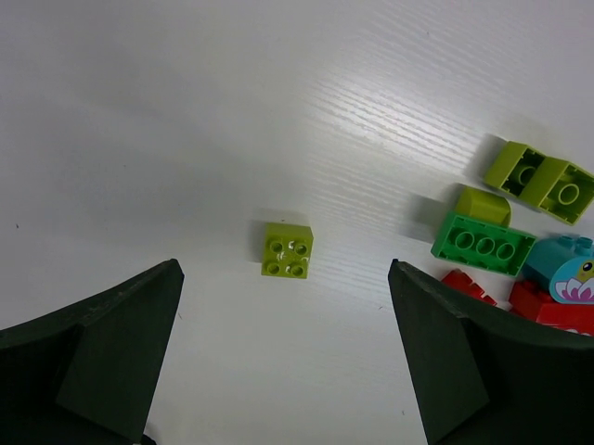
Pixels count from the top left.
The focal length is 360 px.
Which one is closer up, the point at column 403, row 120 or the point at column 499, row 366?
point at column 499, row 366
Which one is closer up, the point at column 319, row 233 or the point at column 277, row 29?
point at column 277, row 29
How far does the camera sit from the point at column 516, row 182, in cm?
23.8
What's the z-distance of the point at column 265, row 160 from the camera, in cm?
23.6
What's the depth to the point at column 113, row 279, in cm?
25.5
